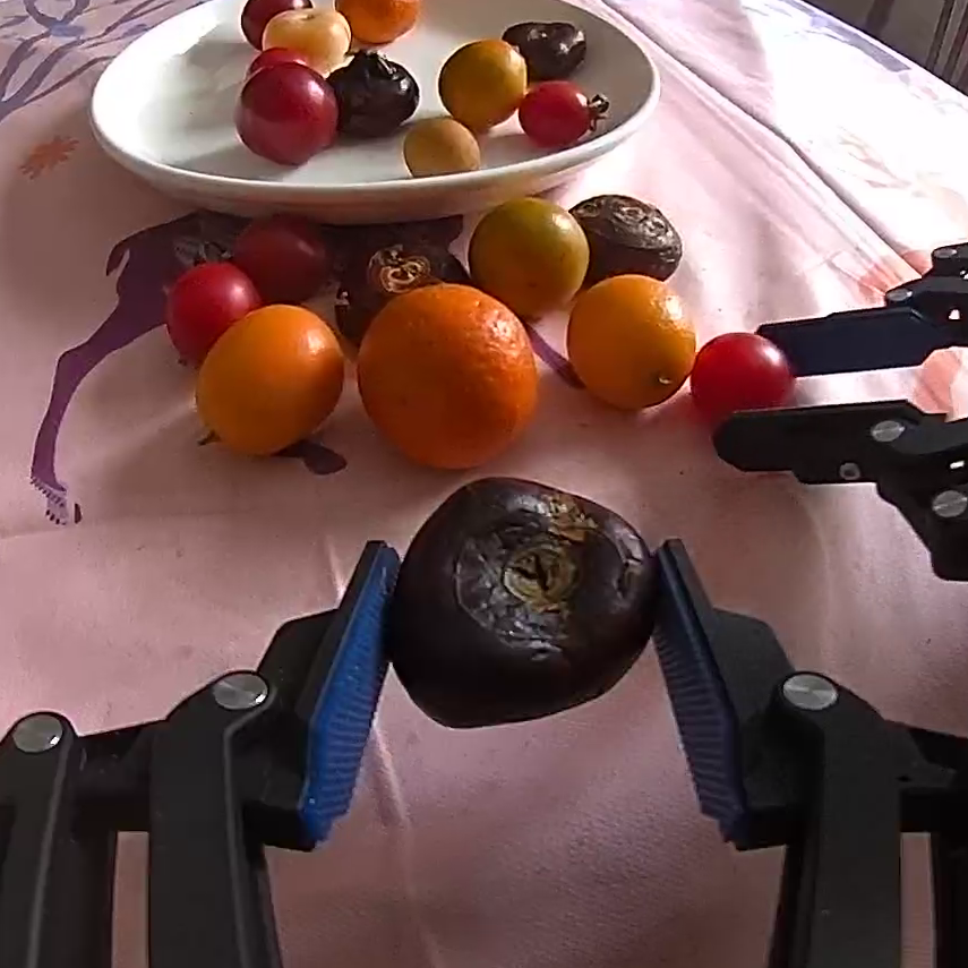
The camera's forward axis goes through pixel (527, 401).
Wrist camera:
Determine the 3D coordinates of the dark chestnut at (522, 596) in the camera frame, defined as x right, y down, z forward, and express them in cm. (0.0, 3.3, 10.8)
